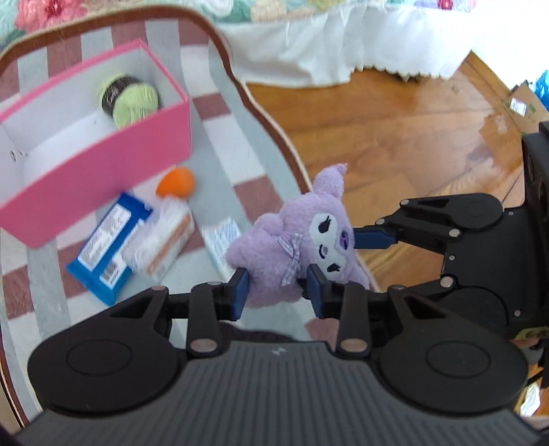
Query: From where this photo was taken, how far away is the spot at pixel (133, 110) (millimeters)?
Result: 301
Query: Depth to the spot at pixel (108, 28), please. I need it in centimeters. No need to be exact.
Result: 29
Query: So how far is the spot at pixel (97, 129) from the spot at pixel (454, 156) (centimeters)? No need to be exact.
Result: 79
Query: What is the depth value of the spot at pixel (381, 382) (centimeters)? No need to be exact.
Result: 5
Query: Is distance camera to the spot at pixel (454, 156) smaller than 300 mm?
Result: no
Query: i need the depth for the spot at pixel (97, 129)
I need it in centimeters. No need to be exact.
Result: 34
